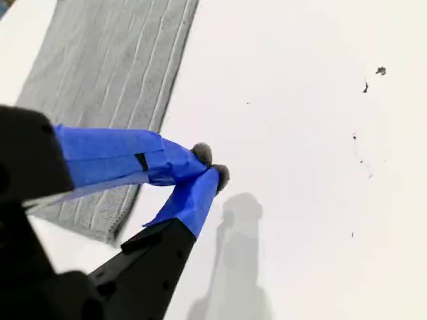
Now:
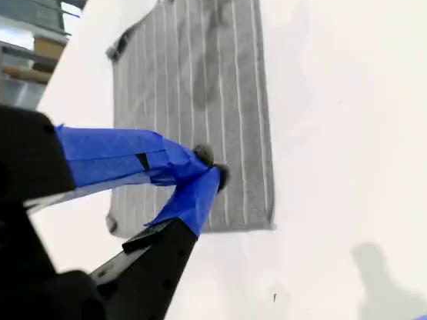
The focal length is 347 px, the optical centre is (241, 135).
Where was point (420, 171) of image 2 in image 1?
[300, 223]
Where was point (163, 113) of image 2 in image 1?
[74, 62]
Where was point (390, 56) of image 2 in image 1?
[321, 55]
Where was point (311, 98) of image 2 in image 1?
[218, 87]
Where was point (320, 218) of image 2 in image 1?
hidden
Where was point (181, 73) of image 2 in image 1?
[108, 21]
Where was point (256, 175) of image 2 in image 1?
hidden
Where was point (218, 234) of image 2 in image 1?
[62, 224]
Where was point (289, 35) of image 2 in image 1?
[226, 2]
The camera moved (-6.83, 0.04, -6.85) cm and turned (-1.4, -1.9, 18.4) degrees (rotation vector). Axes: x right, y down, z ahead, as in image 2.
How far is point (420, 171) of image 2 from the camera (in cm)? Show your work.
Match in image 1: (300, 223)
Lens distortion: small
With the camera's turn undone = (300, 223) rotated by (1.4, 1.9, -18.4) degrees = (335, 190)
Parallax in x = 335 - 420 = -85 px
Pixels from centre = 335 - 241 = 94 px
Depth = (focal length * move right - pixels from centre * move ahead) / parallax = (347 * (-6.83) - 94 * (-6.85)) / (-85) = (-2370.01 - (-643.9)) / (-85) = -1726.11 / (-85) = 20.3 cm
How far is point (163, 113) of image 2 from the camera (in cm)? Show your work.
Match in image 1: (74, 62)
Lens distortion: small
With the camera's turn undone = (74, 62) rotated by (1.4, 1.9, -18.4) degrees = (72, 109)
Parallax in x = 72 - 163 = -91 px
Pixels from centre = 72 - 241 = -169 px
Depth = (focal length * move right - pixels from centre * move ahead) / parallax = (347 * (-6.83) - (-169) * (-6.85)) / (-91) = (-2370.01 - 1157.65) / (-91) = -3527.66 / (-91) = 38.8 cm
